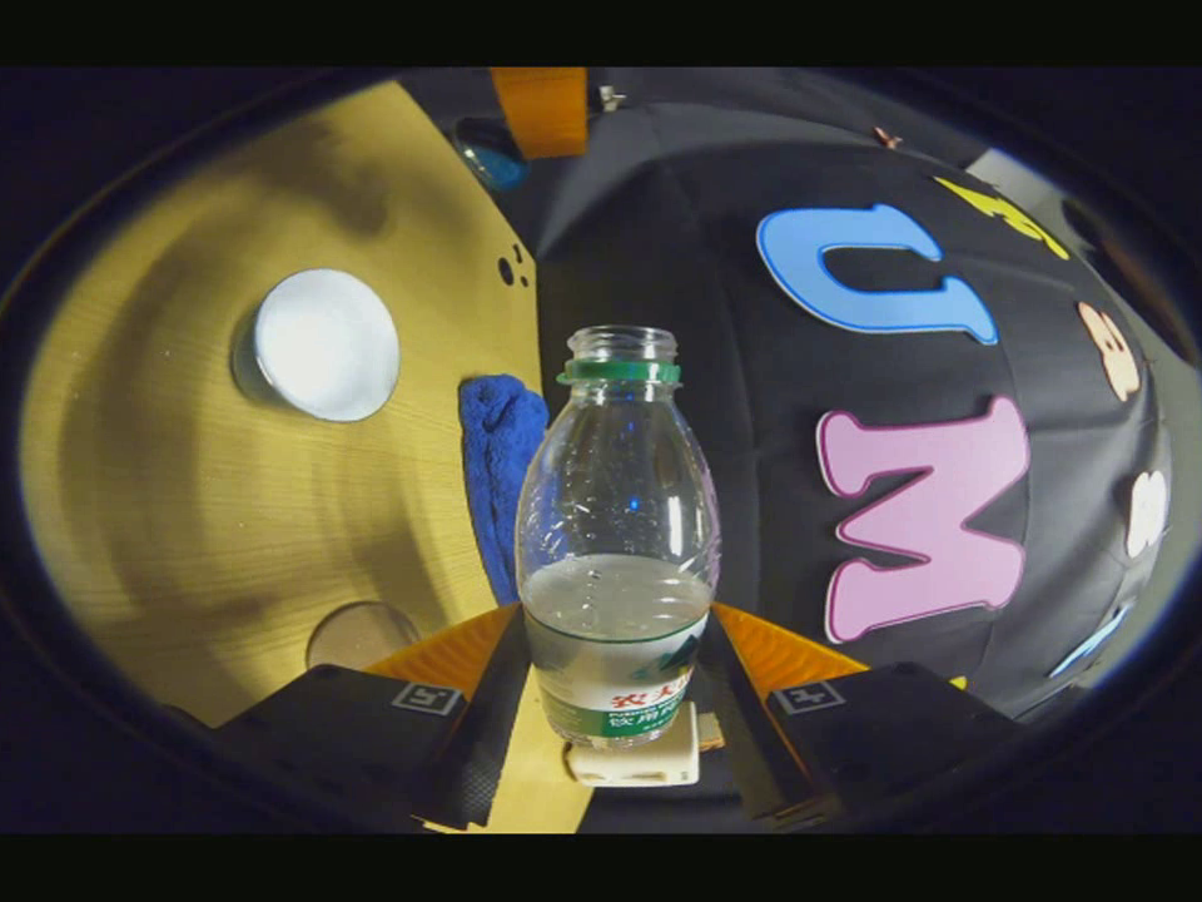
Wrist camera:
Q1. Let's figure out how wide the bottle near (620, 499) is. Reply in plain English.
A1. The bottle near (620, 499) is approximately 61 mm in width.

Q2. distance camera the bottle near (620, 499)
Reply in plain English.
A2. The camera sees the bottle near (620, 499) at a depth of 101 mm.

